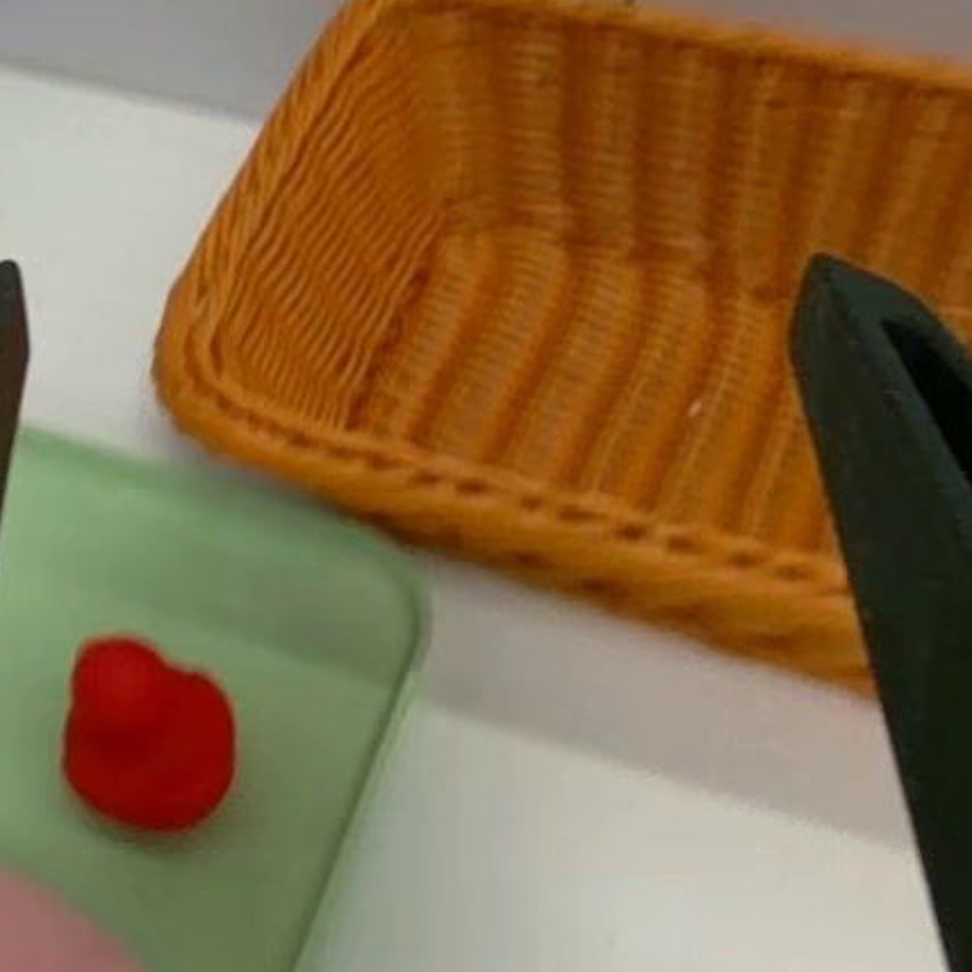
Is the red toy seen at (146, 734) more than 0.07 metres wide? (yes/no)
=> No.
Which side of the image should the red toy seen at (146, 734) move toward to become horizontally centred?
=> Right.
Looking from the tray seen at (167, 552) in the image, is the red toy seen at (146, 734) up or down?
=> Down.
